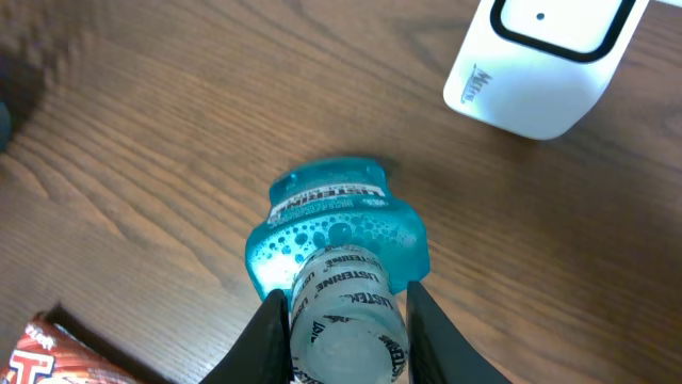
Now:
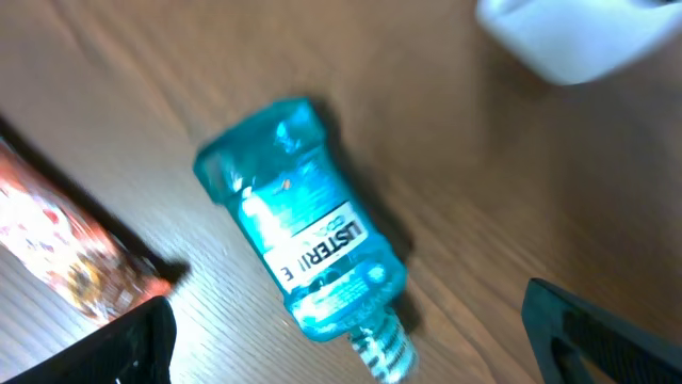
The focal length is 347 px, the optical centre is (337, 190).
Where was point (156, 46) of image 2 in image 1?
[180, 214]
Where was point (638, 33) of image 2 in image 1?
[585, 87]
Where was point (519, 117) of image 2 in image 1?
[515, 179]
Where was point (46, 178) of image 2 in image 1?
[105, 358]
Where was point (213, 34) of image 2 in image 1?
[225, 190]
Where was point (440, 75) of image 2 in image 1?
[428, 164]
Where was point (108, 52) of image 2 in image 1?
[143, 230]
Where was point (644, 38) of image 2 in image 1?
[592, 89]
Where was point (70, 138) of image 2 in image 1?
[122, 313]
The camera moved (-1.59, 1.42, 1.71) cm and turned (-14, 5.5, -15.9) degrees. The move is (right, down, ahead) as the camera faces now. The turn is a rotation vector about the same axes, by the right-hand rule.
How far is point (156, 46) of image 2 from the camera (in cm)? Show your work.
Same point in image 1: (180, 214)
Lens distortion: small
Without the rotation = (180, 214) rotated by (14, -5.5, 15.9) degrees = (144, 76)
Disparity in y = 76 - 46 = 30 px
Pixels from centre = 76 - 190 = -114 px
Depth = (focal length * move down - pixels from centre * move ahead) / disparity = (347 * 1.42 - (-114) * 1.71) / 30 = (492.74 - (-194.94)) / 30 = 687.68 / 30 = 22.9 cm
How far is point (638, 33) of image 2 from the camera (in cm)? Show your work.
Same point in image 1: (585, 87)
Lens distortion: small
Without the rotation = (585, 87) rotated by (14, -5.5, 15.9) degrees = (585, 70)
Disparity in x = 585 - 638 = -53 px
Pixels from centre = 585 - 337 = 248 px
Depth = (focal length * move right - pixels from centre * move ahead) / disparity = (347 * (-1.59) - 248 * 1.71) / (-53) = (-551.73 - 424.08) / (-53) = -975.81 / (-53) = 18.4 cm
